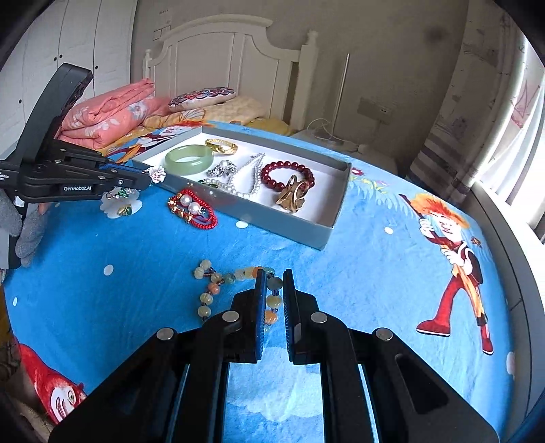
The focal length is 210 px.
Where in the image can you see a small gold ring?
(124, 210)

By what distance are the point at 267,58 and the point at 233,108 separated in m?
0.375

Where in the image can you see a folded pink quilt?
[109,112]

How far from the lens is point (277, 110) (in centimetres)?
106.7

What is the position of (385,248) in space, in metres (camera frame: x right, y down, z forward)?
(0.130, 0.027, 0.221)

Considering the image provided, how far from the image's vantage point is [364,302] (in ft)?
0.549

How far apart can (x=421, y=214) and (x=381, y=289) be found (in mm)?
198

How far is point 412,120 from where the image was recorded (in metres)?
0.786

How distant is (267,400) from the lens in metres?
0.103

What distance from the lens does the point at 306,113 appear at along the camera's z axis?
1.026m

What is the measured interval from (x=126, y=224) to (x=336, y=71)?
111.8cm

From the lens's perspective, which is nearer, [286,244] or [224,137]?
[286,244]

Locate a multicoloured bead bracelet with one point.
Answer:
(213,288)

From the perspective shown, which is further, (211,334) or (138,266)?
(138,266)

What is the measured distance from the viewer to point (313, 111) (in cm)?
101.1

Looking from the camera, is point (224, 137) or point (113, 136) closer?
point (224, 137)

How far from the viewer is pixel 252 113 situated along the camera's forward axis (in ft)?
3.266

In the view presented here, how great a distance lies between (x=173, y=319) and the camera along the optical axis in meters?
0.137

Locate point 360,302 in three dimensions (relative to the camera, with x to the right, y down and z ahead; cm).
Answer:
(7.7, 6.8, 16.8)

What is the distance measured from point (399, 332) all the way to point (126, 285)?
24.7 cm
